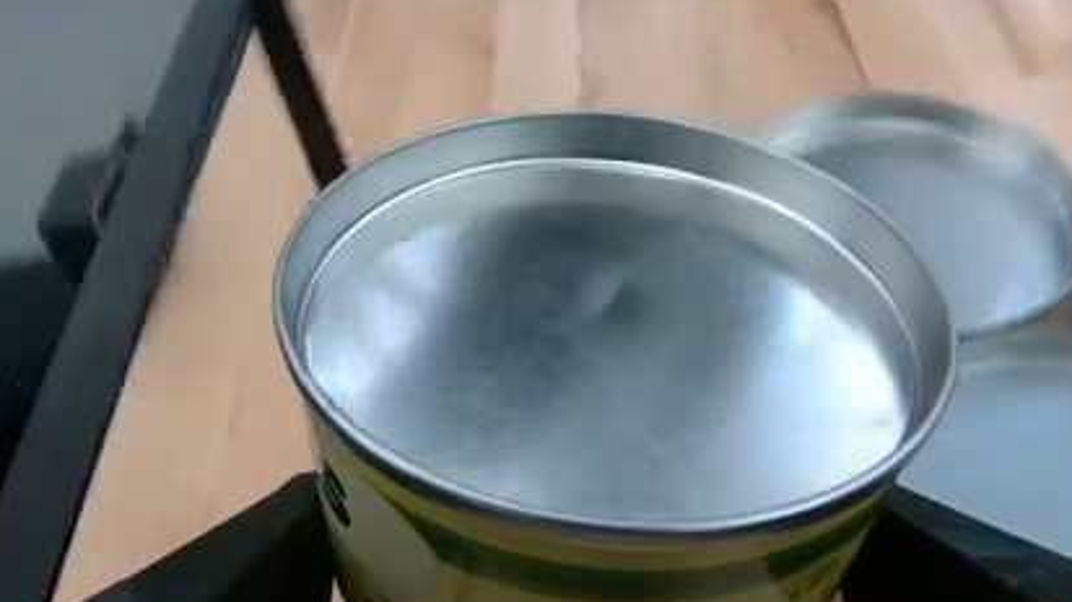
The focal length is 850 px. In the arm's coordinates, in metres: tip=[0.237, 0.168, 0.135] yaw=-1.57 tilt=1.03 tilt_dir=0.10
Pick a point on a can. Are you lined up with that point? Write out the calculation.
Can: at (613, 450)
Where the gripper would land if lowered straight down: (595, 504)
Gap right in the image ≈ 0.004 m
Gap up in the image ≈ -0.010 m (as if seen from straight overhead; perspective puts the point's pixel above the landing spot)
Image right, in the arm's axes = (cos(yaw), sin(yaw)) = (cos(-1.57), sin(-1.57)) = (0.001, -1.000)
Image up, in the arm's axes = (-sin(yaw), cos(yaw)) = (1.000, 0.001)
Move = gap right * image right + gap up * image up = 0.004 * (0.001, -1.000) + (-0.010) * (1.000, 0.001) = (-0.010, -0.004) m
Goal = tip + move = (0.237, 0.168) + (-0.010, -0.004) = (0.227, 0.164) m
Length of the move = sqrt((-0.010)^2 + (-0.004)^2) = 0.011 m
Lined up (within 0.02 m)? 0.011 < 0.02, so yes
